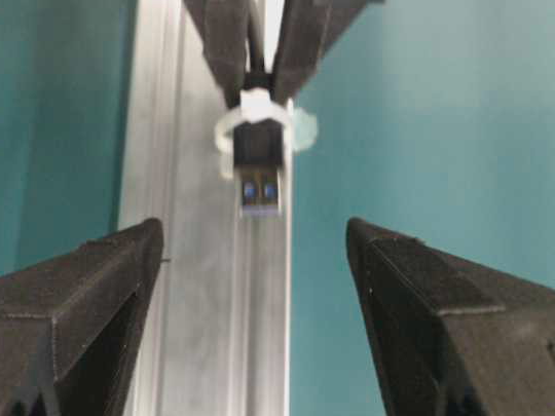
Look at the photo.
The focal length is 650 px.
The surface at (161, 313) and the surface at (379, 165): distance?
About 4.0 inches, straight-line.
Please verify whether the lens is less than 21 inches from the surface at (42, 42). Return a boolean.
true
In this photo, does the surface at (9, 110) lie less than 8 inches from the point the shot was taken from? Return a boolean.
false
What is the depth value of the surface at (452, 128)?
The camera is 10.4 inches from the surface at (452, 128).
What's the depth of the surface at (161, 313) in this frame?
It's roughly 8.7 inches from the lens.
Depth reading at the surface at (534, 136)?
Roughly 10.4 inches from the viewpoint.
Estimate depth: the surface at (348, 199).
Roughly 10.0 inches.
